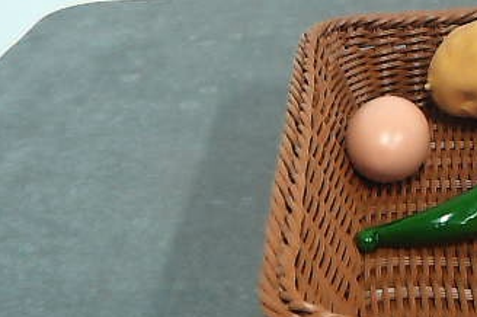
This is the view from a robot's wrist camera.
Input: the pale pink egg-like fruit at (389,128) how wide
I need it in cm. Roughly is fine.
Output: About 4 centimeters.
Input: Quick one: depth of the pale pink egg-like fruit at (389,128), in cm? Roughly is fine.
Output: About 33 centimeters.
